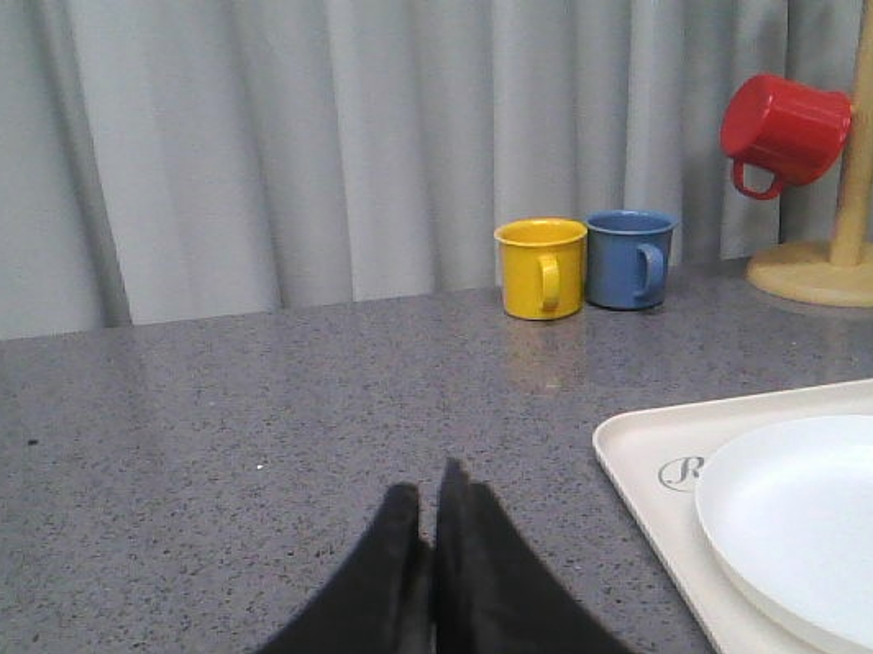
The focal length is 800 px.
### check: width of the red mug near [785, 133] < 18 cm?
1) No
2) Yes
2)

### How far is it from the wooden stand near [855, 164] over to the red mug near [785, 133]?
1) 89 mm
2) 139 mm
1)

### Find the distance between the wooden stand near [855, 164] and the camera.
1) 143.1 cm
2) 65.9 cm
2)

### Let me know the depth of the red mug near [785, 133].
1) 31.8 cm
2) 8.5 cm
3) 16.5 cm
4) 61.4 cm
4)

